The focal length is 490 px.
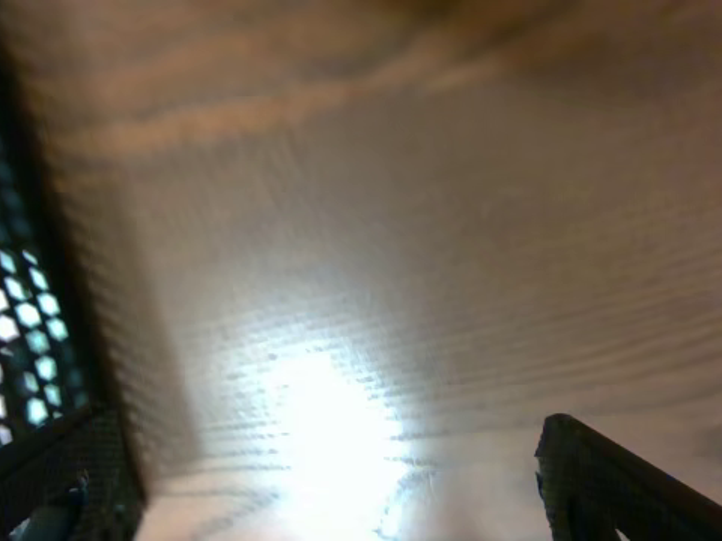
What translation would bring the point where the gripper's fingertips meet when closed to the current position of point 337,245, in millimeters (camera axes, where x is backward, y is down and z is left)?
(-129, -46, 4)

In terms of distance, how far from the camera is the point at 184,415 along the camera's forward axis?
0.249m

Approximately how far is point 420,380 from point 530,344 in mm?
54

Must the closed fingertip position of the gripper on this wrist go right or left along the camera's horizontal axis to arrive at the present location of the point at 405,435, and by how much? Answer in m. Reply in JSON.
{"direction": "right", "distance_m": 0.029}

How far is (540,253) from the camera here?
22.2cm

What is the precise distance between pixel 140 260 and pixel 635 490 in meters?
0.217

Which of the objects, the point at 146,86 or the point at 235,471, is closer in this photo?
the point at 146,86

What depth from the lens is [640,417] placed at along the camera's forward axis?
24.1 cm

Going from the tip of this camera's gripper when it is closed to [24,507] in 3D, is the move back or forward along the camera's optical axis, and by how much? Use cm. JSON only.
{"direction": "back", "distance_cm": 2.9}

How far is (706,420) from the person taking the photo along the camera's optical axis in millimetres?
240

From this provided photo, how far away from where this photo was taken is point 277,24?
0.658 ft

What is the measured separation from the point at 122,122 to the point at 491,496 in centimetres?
25.7

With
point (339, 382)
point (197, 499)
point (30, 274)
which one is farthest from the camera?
point (197, 499)

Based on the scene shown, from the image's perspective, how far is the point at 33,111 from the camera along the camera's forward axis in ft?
0.693

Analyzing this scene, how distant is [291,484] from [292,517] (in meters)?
0.021

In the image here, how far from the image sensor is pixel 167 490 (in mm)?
262

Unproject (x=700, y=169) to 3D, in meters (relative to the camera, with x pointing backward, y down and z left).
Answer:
(-0.211, -0.042, -0.140)

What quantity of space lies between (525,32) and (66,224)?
222mm

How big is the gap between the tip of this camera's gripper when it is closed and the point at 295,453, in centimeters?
17.2

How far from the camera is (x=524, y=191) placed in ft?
0.707

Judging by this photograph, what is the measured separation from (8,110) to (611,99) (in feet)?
0.847

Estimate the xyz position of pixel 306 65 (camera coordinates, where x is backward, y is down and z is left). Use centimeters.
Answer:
(-20.4, -8.7, 2.4)

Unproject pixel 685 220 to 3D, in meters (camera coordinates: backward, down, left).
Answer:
(-0.217, -0.021, -0.137)

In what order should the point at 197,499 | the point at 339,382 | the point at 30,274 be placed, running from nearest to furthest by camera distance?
1. the point at 30,274
2. the point at 339,382
3. the point at 197,499

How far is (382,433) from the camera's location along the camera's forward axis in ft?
0.814

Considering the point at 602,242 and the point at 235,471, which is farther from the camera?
the point at 235,471

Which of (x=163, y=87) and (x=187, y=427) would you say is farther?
(x=187, y=427)
